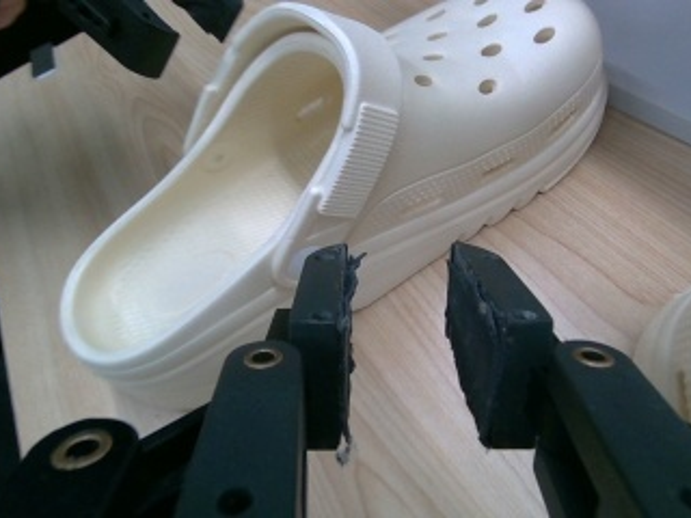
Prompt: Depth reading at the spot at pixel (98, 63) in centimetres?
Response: 39.2

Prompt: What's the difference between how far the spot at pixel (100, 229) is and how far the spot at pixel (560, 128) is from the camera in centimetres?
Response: 8.8

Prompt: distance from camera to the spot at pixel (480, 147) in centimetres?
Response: 18.1

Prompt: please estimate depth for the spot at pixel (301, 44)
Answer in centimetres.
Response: 16.5

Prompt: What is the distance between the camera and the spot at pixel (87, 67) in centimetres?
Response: 39.2

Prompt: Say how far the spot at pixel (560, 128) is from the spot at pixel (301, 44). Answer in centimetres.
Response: 11.5

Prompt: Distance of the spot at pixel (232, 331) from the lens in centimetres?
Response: 17.5

